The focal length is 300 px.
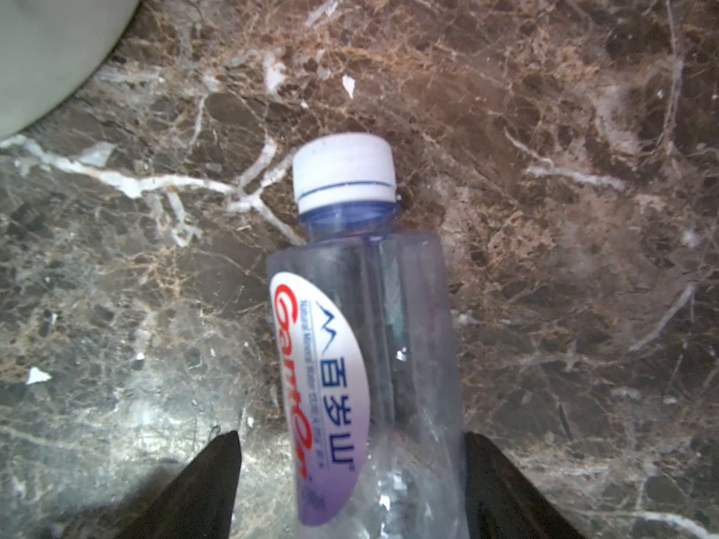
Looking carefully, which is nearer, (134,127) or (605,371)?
(134,127)

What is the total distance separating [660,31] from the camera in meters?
0.146

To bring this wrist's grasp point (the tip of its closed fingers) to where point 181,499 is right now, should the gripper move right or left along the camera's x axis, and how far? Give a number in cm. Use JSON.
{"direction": "left", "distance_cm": 3.4}

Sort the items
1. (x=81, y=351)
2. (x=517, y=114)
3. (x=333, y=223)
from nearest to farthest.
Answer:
(x=333, y=223), (x=81, y=351), (x=517, y=114)

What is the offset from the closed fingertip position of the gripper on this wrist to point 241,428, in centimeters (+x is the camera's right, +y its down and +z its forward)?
(-4.3, 0.8, 2.7)

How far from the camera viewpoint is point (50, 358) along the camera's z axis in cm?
11.1

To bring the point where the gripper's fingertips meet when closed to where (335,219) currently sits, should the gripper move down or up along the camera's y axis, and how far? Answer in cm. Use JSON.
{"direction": "up", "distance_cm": 6.7}

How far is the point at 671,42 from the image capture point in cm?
14.6

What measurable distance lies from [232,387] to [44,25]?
0.419ft

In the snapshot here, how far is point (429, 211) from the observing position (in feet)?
0.431

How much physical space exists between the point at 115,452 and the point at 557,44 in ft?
0.805

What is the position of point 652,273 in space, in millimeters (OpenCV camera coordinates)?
(134, 2, 144)

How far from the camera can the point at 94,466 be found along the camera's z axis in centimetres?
11.3

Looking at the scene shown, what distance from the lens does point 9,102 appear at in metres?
0.099

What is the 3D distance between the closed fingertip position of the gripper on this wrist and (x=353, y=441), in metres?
0.026

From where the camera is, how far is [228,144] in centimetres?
12.1

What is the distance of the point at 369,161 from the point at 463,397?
0.102m

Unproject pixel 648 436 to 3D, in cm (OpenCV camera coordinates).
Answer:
(13.3, 7.2, 14.3)

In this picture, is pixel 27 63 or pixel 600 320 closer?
pixel 27 63

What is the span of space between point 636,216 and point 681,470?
11.3 cm

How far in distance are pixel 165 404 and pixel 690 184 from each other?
248mm

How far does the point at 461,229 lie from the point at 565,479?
11.5 cm

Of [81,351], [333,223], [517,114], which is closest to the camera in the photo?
[333,223]

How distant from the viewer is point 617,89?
0.143 m

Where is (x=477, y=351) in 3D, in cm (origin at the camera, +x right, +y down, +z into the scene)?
(5.1, 3.4, 13.3)

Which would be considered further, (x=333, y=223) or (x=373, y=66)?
(x=373, y=66)

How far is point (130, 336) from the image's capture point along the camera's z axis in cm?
11.5
